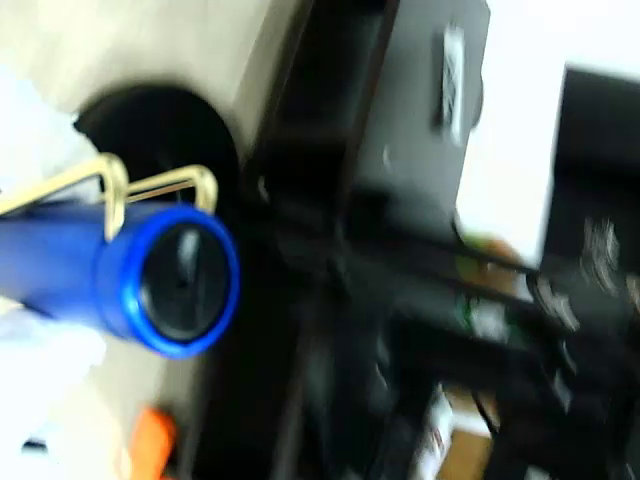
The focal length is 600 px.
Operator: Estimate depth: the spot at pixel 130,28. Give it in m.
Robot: 0.267 metres
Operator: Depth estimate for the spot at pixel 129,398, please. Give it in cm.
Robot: 30.0 centimetres
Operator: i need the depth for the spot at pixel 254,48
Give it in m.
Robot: 0.339 metres
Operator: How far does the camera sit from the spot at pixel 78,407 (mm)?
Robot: 275 millimetres
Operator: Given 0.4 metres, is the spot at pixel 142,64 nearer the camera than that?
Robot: yes
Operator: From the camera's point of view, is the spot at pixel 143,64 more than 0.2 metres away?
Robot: yes
